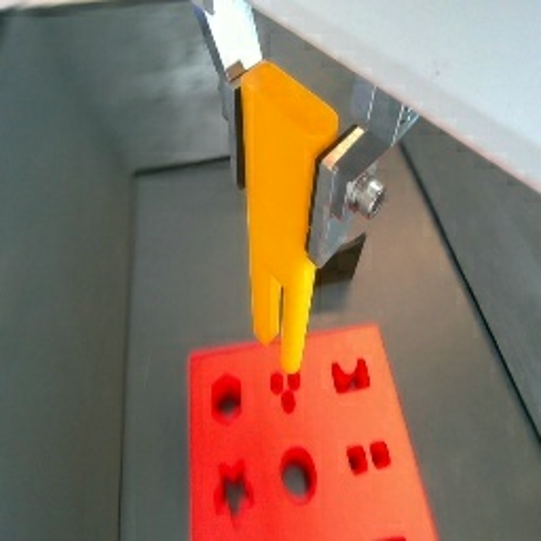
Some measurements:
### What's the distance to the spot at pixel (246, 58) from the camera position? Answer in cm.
12.0 cm

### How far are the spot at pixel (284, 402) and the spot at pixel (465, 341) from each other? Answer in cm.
27.2 cm

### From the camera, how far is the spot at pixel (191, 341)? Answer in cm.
44.6 cm

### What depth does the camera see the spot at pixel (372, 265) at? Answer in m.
0.506 m

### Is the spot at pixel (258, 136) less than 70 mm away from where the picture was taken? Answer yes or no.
No

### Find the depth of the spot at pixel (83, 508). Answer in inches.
12.8 in

